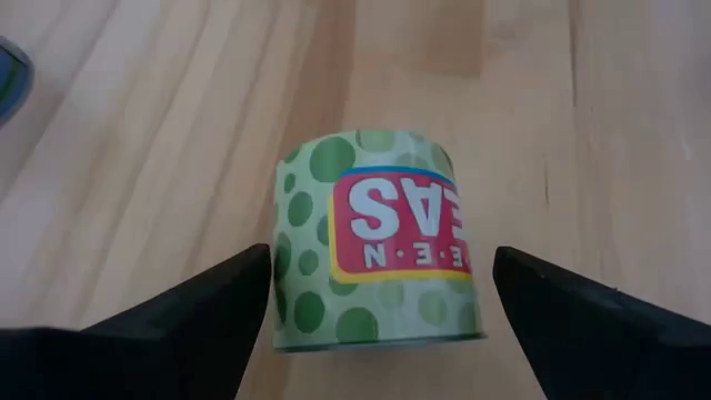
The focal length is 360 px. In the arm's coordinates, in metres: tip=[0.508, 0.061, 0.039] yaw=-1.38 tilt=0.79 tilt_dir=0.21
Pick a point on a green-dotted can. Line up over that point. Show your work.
Green-dotted can: at (378, 245)
Where the gripper would land: (391, 266)
Gap right in the image ≈ -0.004 m
Gap up in the image ≈ -0.001 m
Image right, in the arm's axes = (cos(yaw), sin(yaw)) = (cos(-1.38), sin(-1.38)) = (0.190, -0.982)
Image up, in the arm's axes = (-sin(yaw), cos(yaw)) = (0.982, 0.190)
Move = gap right * image right + gap up * image up = -0.004 * (0.190, -0.982) + (-0.001) * (0.982, 0.190) = (-0.002, 0.004) m
Goal = tip + move = (0.508, 0.061) + (-0.002, 0.004) = (0.506, 0.065) m
Distance to move = sqrt((-0.002)^2 + 0.004^2) = 0.004 m
Already lined up (within 0.02 m)? 0.004 < 0.02, so yes
